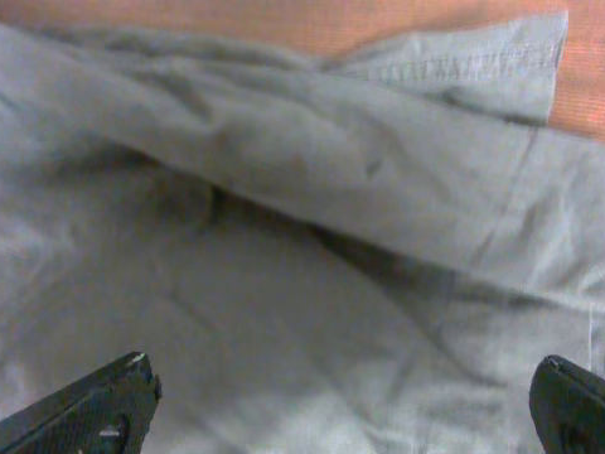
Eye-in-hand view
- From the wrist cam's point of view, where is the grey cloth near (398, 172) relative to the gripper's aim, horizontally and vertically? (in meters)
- right by 0.024 m, up by 0.017 m
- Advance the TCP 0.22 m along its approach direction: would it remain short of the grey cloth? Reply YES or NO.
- NO
